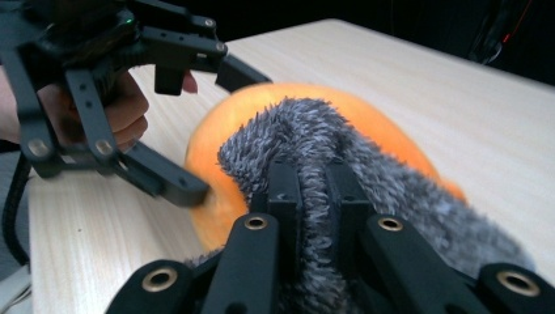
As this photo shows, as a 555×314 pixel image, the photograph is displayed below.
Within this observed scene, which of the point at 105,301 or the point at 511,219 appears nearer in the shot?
the point at 105,301

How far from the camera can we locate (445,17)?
50.65 inches

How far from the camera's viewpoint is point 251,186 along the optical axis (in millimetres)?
98

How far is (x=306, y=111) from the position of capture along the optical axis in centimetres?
11.8

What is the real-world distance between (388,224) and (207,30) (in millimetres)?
160

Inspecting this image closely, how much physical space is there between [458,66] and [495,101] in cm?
11.1

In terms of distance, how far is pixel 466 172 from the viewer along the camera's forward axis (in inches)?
10.49

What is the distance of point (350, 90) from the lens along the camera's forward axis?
39.0cm

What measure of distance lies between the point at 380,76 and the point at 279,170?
38.8cm

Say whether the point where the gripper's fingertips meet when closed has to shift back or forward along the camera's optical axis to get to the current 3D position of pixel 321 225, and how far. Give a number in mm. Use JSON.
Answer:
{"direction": "back", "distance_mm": 31}

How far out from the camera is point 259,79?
174mm

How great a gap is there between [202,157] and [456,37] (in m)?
1.56

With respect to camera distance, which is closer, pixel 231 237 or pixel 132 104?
pixel 231 237

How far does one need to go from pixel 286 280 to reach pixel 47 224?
0.24 m

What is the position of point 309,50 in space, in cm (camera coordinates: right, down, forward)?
(5.8, -19.0, 50.8)

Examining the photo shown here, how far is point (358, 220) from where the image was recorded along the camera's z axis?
73 millimetres

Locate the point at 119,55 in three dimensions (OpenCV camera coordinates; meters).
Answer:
(-0.085, -0.054, 0.152)

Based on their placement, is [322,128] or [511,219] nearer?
[322,128]

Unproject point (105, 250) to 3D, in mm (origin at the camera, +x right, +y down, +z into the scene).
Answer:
(-126, 69, 207)

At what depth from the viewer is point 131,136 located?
7.97 inches

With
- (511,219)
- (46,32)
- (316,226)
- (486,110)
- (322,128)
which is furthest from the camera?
(486,110)

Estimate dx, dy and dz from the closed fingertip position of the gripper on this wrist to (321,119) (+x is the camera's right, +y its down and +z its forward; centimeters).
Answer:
(0.9, -2.1, 0.2)

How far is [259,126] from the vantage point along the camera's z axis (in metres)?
0.12

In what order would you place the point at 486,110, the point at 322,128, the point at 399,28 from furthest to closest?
the point at 399,28 > the point at 486,110 > the point at 322,128

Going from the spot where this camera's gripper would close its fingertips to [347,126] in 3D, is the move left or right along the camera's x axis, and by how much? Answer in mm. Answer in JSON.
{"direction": "right", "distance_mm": 22}

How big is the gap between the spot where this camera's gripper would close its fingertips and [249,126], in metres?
0.03

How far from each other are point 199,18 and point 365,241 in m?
0.17
